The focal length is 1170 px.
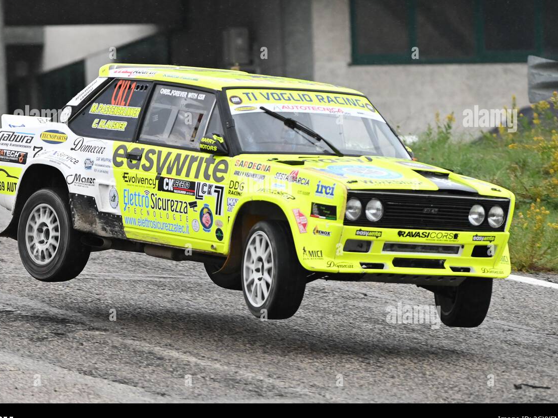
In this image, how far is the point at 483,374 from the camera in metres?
7.94

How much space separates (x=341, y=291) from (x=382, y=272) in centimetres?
315

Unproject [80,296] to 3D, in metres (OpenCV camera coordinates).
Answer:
(-1.74, 0.77, 10.22)

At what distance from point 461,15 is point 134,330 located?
62.7ft

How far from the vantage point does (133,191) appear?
931 cm

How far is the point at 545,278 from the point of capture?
12.4 meters

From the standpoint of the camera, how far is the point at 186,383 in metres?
7.28

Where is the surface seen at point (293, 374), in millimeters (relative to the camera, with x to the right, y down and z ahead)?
(95, 1078, 7616)

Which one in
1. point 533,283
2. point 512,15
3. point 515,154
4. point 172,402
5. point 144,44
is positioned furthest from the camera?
point 144,44

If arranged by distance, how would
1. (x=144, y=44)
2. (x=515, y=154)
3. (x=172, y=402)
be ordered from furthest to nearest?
(x=144, y=44)
(x=515, y=154)
(x=172, y=402)

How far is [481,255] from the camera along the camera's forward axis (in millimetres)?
8519

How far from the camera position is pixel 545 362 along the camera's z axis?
8463 mm

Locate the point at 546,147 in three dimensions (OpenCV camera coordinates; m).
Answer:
(3.65, -0.84, 16.01)

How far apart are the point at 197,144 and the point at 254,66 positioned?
19631 millimetres

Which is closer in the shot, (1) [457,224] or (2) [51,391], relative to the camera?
(2) [51,391]

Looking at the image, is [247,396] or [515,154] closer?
[247,396]

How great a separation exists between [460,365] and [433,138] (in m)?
12.5

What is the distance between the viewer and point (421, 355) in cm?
855

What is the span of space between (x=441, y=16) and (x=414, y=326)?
58.1ft

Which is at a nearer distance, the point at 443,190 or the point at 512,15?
the point at 443,190

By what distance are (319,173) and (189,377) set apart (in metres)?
1.70

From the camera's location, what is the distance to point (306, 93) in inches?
372

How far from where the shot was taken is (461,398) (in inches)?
283
